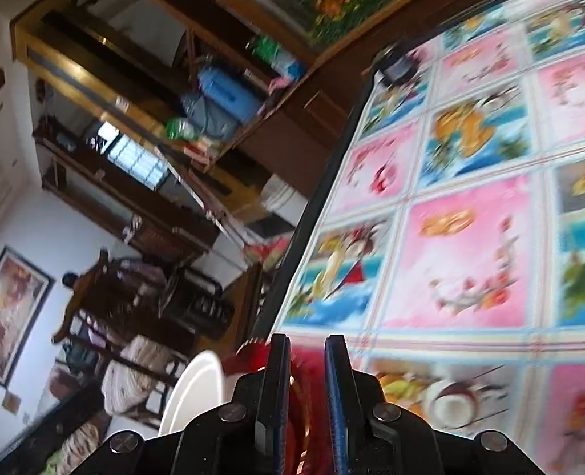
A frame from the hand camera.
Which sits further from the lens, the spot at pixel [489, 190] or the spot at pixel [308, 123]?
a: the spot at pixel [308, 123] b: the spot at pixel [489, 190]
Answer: a
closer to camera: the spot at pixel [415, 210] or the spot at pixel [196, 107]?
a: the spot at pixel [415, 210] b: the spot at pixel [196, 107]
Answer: a
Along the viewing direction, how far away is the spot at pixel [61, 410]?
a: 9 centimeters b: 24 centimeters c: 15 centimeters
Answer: c
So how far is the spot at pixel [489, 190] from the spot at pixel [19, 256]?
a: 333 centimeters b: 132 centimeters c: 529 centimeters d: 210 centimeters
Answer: c
